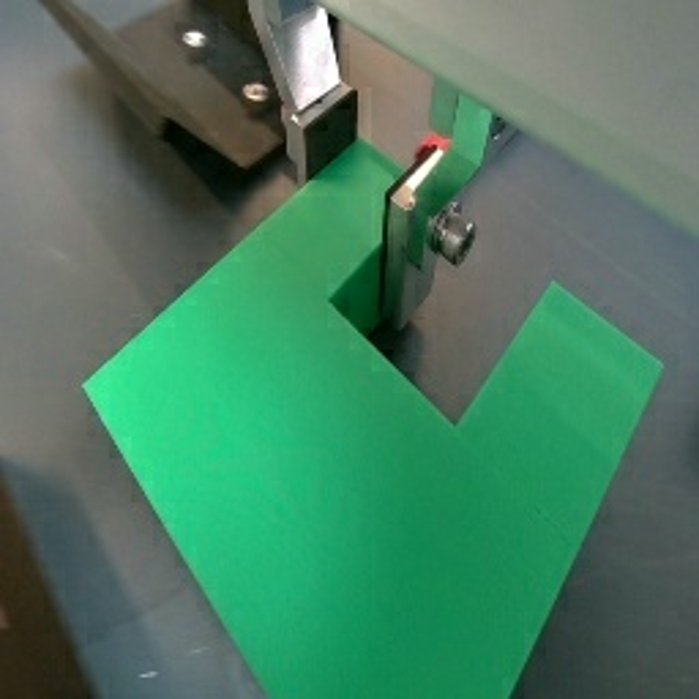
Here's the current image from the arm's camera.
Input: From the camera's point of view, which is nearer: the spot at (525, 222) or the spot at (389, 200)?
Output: the spot at (389, 200)
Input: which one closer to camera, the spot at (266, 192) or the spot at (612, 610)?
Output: the spot at (612, 610)
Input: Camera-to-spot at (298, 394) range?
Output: approx. 4.0 inches
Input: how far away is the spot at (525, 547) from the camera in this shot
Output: approx. 3.4 inches
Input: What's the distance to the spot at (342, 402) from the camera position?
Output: approx. 4.0 inches
